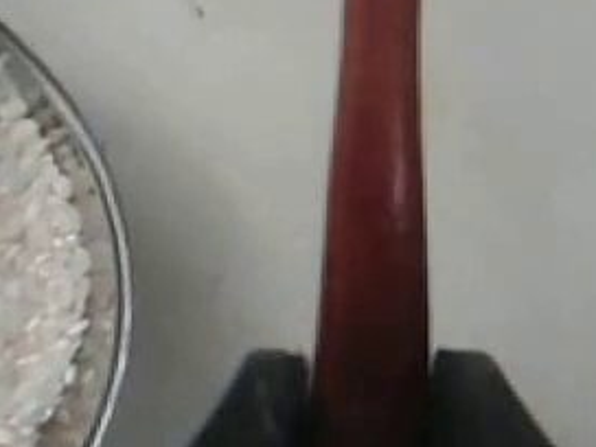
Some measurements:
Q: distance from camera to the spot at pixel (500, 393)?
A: about 0.106 m
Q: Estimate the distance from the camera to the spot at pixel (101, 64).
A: about 0.249 m
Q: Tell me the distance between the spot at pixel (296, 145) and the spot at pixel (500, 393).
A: about 0.178 m
